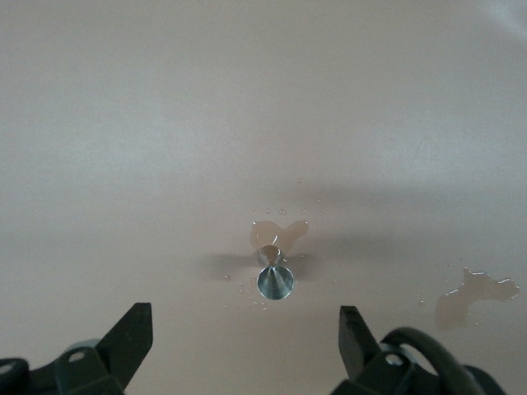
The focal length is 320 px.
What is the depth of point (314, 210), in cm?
52.6
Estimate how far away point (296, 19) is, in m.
0.497
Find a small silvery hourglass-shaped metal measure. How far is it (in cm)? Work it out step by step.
Pixel: (275, 281)
Endpoints: (260, 272), (291, 272)
Apparent size = 291 − 260 = 31 px
Real size ≈ 4.0 cm
Depth = focal length × real size ÷ apparent size = 320 × 4.0 ÷ 31 = 41.3 cm
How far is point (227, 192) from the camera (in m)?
0.517
